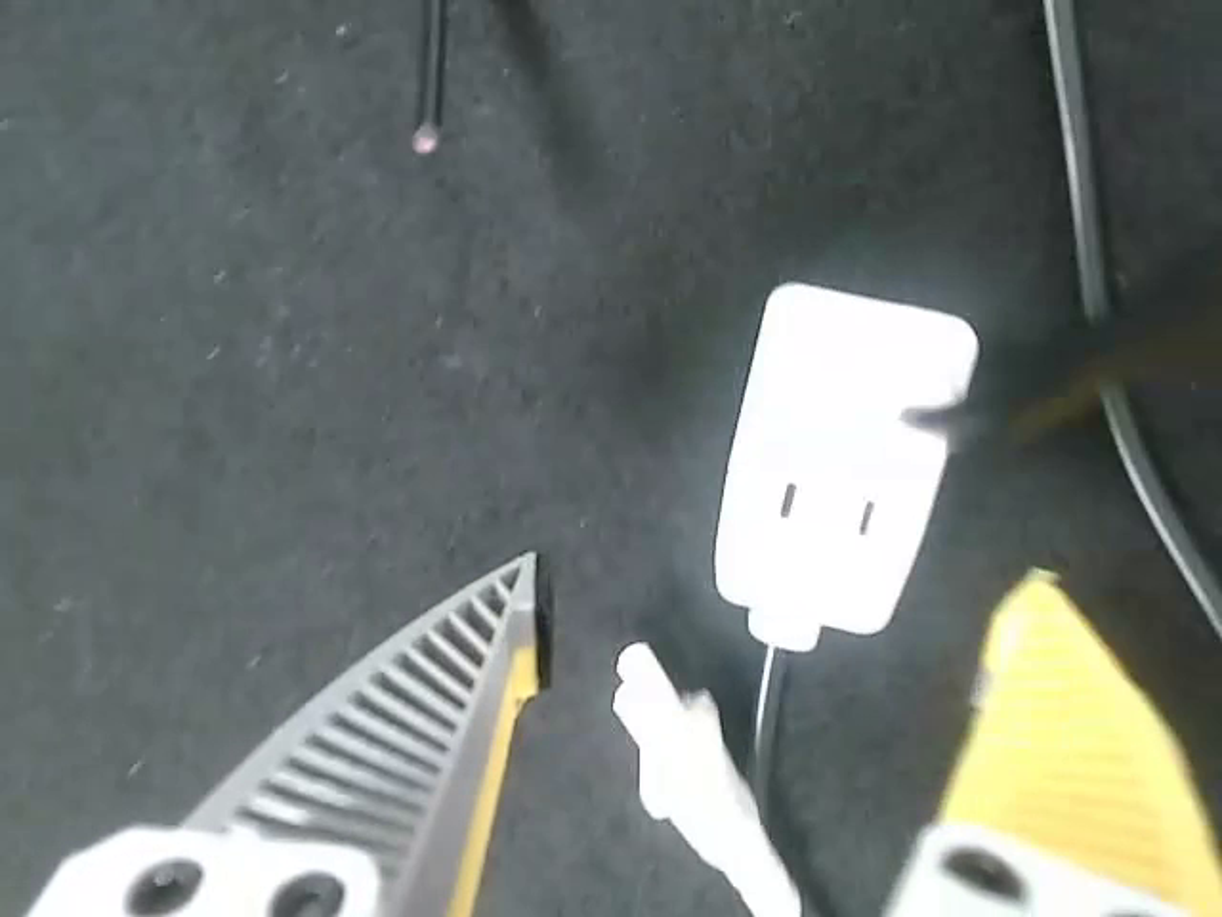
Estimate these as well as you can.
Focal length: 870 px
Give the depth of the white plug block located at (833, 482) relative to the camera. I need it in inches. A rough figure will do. approx. 5 in
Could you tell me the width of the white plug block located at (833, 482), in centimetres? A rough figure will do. approx. 3 cm
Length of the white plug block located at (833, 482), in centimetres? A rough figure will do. approx. 6 cm
